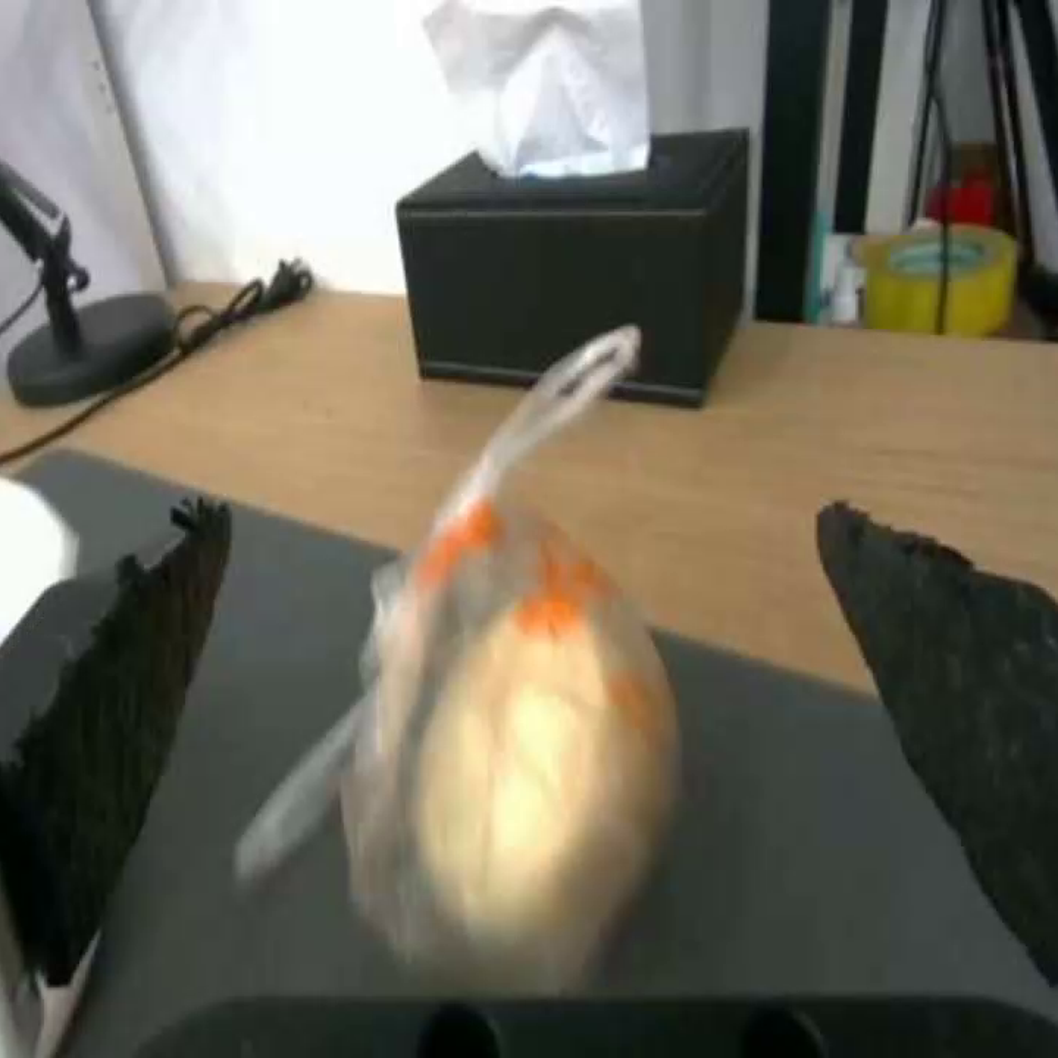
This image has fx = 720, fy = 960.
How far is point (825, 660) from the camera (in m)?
0.29
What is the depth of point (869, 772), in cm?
24.7
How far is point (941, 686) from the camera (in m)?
0.10
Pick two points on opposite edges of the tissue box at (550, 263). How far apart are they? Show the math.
Physical size ≈ 22.6 cm
Opposite edges: (401, 259), (745, 269)
Size in pixels = √((745 - 401)² + (269 - 259)²) = 344 px
